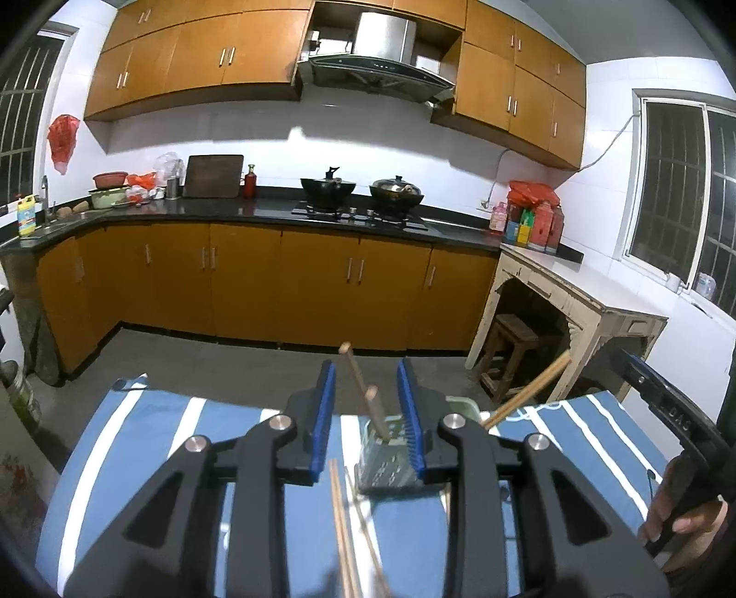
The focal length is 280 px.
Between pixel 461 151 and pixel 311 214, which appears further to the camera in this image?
pixel 461 151

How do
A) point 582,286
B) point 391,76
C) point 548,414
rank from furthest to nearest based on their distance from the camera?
point 391,76 → point 582,286 → point 548,414

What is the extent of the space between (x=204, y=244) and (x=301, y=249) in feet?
1.70

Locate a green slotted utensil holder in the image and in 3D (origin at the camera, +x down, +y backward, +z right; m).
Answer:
(388, 464), at (0.186, -0.281, 0.024)

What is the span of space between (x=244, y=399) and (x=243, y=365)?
0.867ft

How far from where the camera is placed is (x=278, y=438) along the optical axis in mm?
76

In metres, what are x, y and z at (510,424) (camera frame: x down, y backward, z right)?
(0.251, -0.477, 0.290)

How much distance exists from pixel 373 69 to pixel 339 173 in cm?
75.0

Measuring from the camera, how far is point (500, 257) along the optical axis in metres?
1.44

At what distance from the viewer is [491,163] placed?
181.3cm

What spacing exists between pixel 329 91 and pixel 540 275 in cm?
167.9

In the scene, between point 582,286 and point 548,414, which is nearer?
point 548,414

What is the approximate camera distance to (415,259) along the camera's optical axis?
1.45 meters

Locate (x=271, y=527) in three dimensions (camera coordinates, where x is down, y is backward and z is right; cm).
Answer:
(5.3, -4.7, -2.2)

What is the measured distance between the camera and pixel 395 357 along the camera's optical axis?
5.667 ft

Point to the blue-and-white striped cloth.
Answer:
(137,423)

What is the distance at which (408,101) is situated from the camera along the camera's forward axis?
1.57 meters

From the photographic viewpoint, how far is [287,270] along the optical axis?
1.39 metres

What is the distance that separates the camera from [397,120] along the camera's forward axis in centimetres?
162.5
